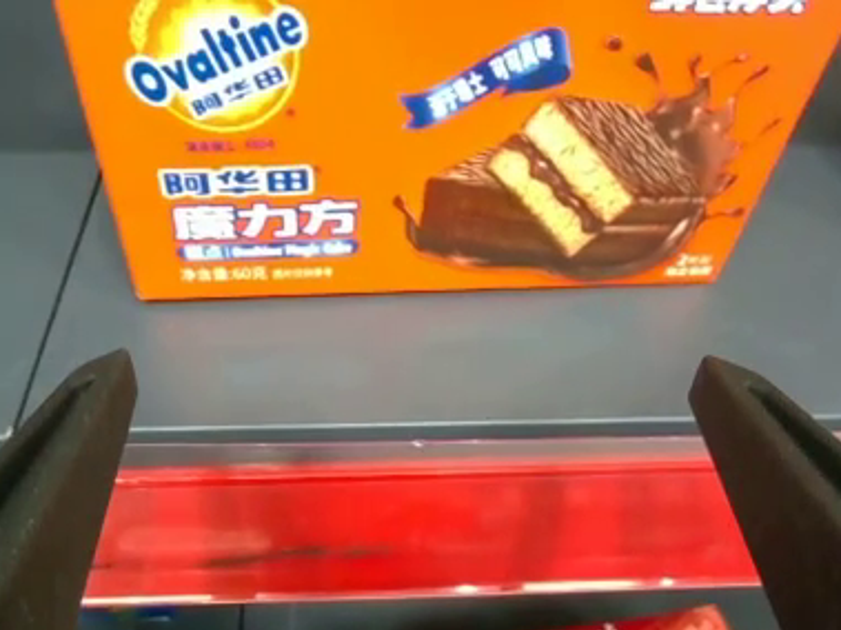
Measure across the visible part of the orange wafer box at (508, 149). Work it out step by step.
Physical span ≈ 18.1 cm
Endpoints: (96, 149), (782, 149)
Apparent span = 782 − 96 = 686 px
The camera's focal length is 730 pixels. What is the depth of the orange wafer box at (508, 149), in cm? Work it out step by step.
Depth = focal length × physical span ÷ apparent span = 730 × 18.1 ÷ 686 = 19.3 cm
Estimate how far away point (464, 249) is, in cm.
21.5
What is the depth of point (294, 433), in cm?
19.6
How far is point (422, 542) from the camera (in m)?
0.20
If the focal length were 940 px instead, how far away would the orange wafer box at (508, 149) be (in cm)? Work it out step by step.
Depth = focal length × physical span ÷ apparent span = 940 × 18.1 ÷ 686 = 24.8 cm
